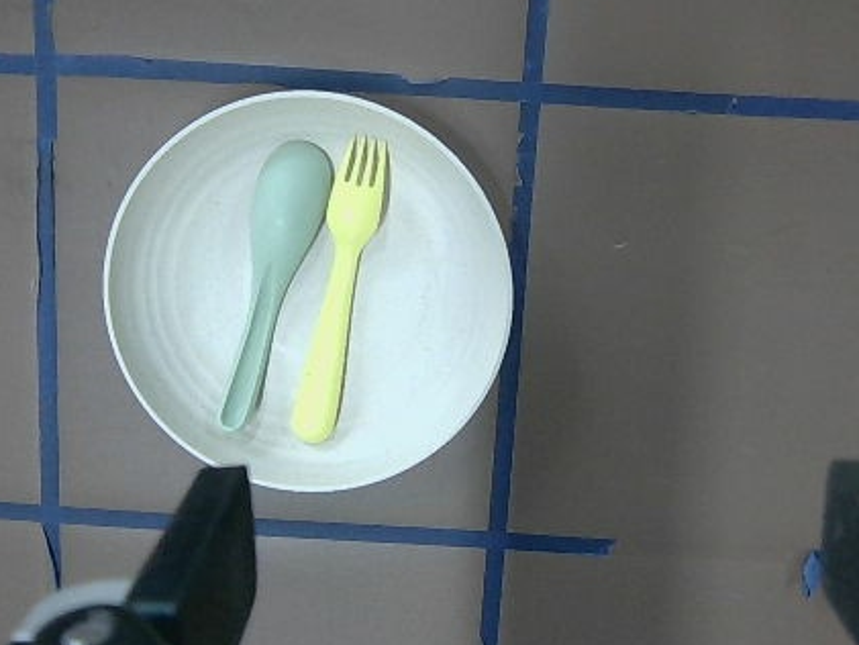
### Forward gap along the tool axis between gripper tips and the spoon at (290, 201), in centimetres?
About 30.7cm along the axis.

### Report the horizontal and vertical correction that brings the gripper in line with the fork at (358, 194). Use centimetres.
Roughly 7.2cm left and 0.5cm up.

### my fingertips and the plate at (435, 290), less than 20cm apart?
No.

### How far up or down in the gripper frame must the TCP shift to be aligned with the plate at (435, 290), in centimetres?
Move the gripper 4.5cm down.

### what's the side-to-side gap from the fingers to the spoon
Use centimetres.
Best guess: 10.4cm left.

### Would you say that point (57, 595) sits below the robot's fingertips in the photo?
Yes.

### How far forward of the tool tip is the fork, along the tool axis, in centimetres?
31.0cm.

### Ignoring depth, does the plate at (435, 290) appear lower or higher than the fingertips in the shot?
In the shot, the plate at (435, 290) appears higher than the fingertips.

